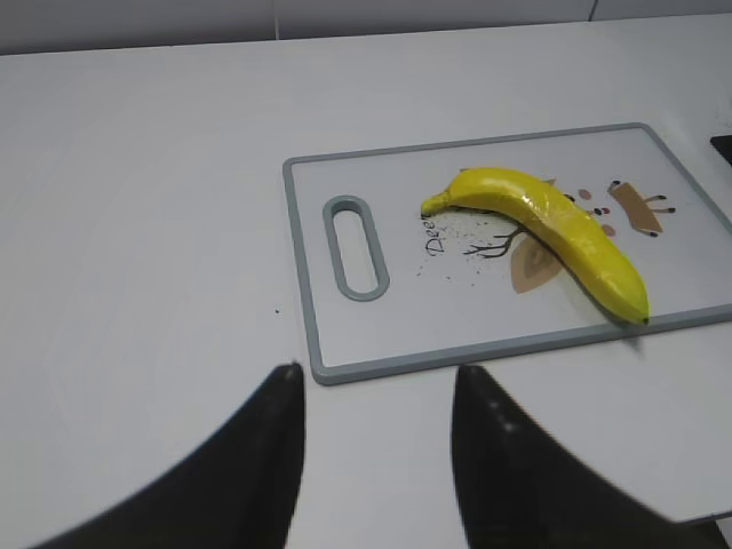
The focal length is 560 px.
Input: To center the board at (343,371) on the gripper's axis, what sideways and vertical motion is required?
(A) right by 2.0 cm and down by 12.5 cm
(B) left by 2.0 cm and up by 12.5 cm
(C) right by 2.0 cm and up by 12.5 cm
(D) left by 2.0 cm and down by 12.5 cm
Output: D
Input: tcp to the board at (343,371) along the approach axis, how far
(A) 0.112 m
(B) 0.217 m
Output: B
